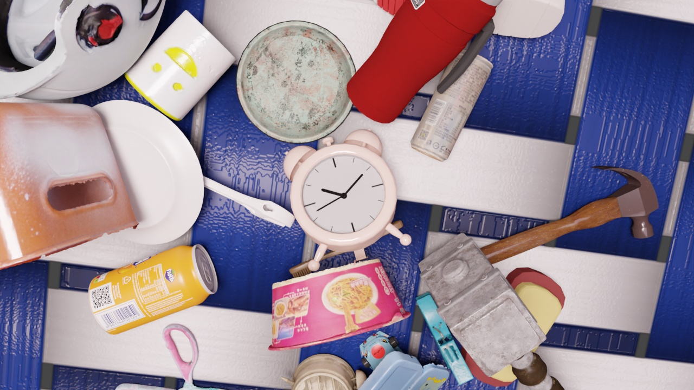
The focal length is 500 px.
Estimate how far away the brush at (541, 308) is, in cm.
68.9
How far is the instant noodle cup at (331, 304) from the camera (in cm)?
61.4
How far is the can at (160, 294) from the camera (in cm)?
63.6
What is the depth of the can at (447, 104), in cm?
63.9
